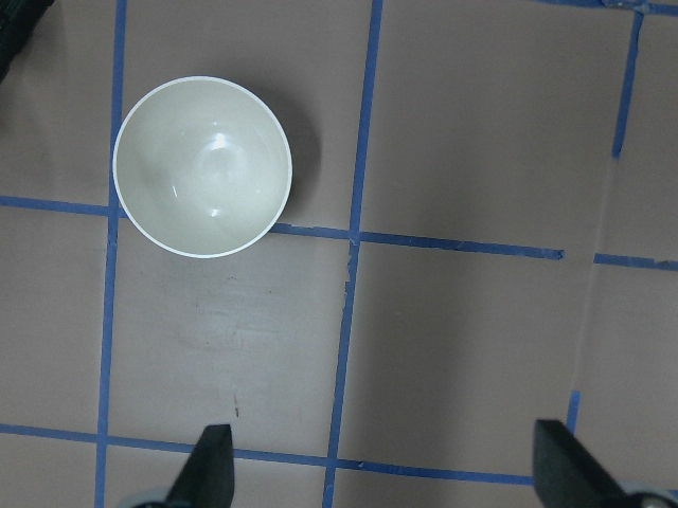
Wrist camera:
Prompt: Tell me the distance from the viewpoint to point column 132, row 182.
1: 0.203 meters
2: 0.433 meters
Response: 2

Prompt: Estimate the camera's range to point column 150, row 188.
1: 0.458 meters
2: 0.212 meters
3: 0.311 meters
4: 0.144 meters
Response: 1

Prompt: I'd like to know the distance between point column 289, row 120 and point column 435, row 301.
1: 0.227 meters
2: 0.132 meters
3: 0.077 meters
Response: 1

